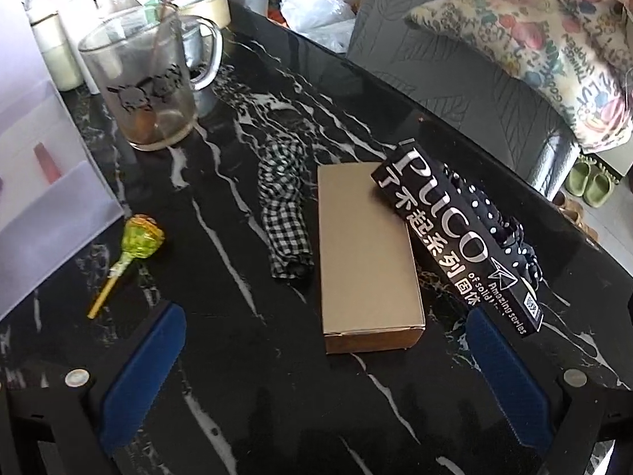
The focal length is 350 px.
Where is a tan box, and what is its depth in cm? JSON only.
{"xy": [370, 286], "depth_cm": 15.4}
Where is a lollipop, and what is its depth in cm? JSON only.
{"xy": [141, 237], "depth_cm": 19.8}
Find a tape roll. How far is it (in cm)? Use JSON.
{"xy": [211, 4], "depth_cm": 41.9}
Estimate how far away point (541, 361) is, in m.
0.071
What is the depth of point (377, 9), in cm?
48.8
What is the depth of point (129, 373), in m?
0.070
